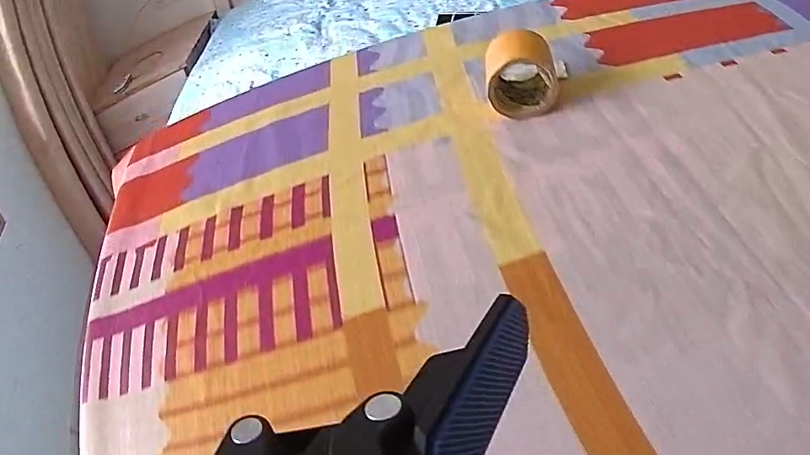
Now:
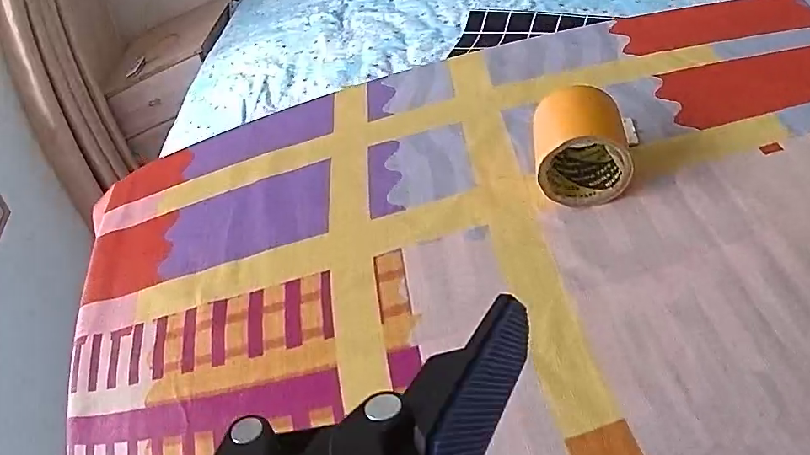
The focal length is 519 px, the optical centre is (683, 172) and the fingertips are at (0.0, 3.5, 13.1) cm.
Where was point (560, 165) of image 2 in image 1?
[505, 90]
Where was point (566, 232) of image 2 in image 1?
[509, 135]
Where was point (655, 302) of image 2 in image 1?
[572, 176]
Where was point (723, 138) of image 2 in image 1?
[635, 71]
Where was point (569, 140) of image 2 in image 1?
[507, 63]
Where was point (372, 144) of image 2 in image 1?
[361, 91]
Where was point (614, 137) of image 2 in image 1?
[542, 62]
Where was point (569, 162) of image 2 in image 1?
[512, 89]
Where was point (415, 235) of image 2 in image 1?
[396, 146]
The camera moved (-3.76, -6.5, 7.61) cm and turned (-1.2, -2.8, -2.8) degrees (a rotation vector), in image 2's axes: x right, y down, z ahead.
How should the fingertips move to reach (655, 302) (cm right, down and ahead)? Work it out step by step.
In image 1: (572, 176)
Lens distortion: small
Corrected for the turn = (572, 176) rotated by (1.2, 2.8, 2.8) degrees = (598, 160)
Parallax in y = 160 - 302 = -142 px
Pixels from centre = 160 - 172 = -12 px
Depth = (focal length * move down - pixels from centre * move ahead) / parallax = (519 * (-6.5) - (-12) * 7.61) / (-142) = (-3373.5 - (-91.32)) / (-142) = -3282.18 / (-142) = 23.1 cm
Right of the camera = (x - centre x) * depth / focal length = (655 - 683) * 23.1 / 519 = -1.2 cm
Down from the camera = (y - centre y) * depth / focal length = (302 - 172) * 23.1 / 519 = 5.8 cm
Offset = (right, down, depth) - fingertips = (-1.2, 5.8, 23.1) - (0.0, 3.5, 13.1) = (-1.2, 2.3, 10.0) cm
If I closed now, would that point be between the fingertips? no
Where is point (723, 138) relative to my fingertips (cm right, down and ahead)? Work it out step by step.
In image 1: (635, 71)
Lens distortion: small
Corrected for the turn = (635, 71) rotated by (1.2, 2.8, 2.8) degrees = (666, 58)
Parallax in y = 58 - 138 = -80 px
Pixels from centre = 58 - 172 = -114 px
Depth = (focal length * move down - pixels from centre * move ahead) / parallax = (519 * (-6.5) - (-114) * 7.61) / (-80) = (-3373.5 - (-867.54)) / (-80) = -2505.96 / (-80) = 31.3 cm
Right of the camera = (x - centre x) * depth / focal length = (723 - 683) * 31.3 / 519 = 2.4 cm
Down from the camera = (y - centre y) * depth / focal length = (138 - 172) * 31.3 / 519 = -2.1 cm
Offset = (right, down, depth) - fingertips = (2.4, -2.1, 31.3) - (0.0, 3.5, 13.1) = (2.4, -5.6, 18.2) cm
If I closed now, would that point be between the fingertips? no
